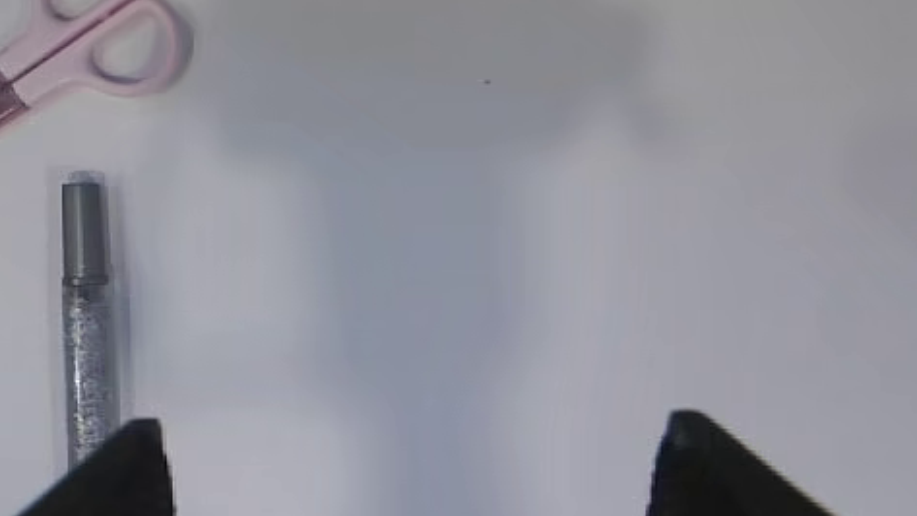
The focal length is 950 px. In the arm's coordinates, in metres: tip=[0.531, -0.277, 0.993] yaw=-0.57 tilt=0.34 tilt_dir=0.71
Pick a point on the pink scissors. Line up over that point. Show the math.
Pink scissors: pixel (51, 57)
Where the gripper would land: (339, 260)
Error right in the image: about -0.090 m
Error up in the image: about 0.067 m
Image right, in the arm's axes = (cos(yaw), sin(yaw)) = (cos(-0.57), sin(-0.57)) = (0.842, -0.540)
Image up, in the arm's axes = (-sin(yaw), cos(yaw)) = (0.540, 0.842)
Move = error right * image right + error up * image up = -0.090 * (0.842, -0.540) + 0.067 * (0.540, 0.842) = (-0.040, 0.105) m
Goal = tip + move = (0.531, -0.277) + (-0.040, 0.105) = (0.491, -0.172) m
Distance to move = sqrt((-0.040)^2 + 0.105^2) = 0.112 m
Lined up to begin with (within 0.02 m)? 0.112 >= 0.02, so no
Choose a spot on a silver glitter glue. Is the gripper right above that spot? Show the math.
Silver glitter glue: pixel (90, 346)
Where the gripper would land: (339, 260)
Error right in the image: about -0.080 m
Error up in the image: about -0.024 m
Image right, in the arm's axes = (cos(yaw), sin(yaw)) = (cos(-0.57), sin(-0.57)) = (0.842, -0.540)
Image up, in the arm's axes = (-sin(yaw), cos(yaw)) = (0.540, 0.842)
Move = error right * image right + error up * image up = -0.080 * (0.842, -0.540) + (-0.024) * (0.540, 0.842) = (-0.080, 0.023) m
Goal = tip + move = (0.531, -0.277) + (-0.080, 0.023) = (0.451, -0.254) m
Distance to move = sqrt((-0.080)^2 + 0.023^2) = 0.083 m
Lined up (within 0.02 m)? 0.083 >= 0.02, so no
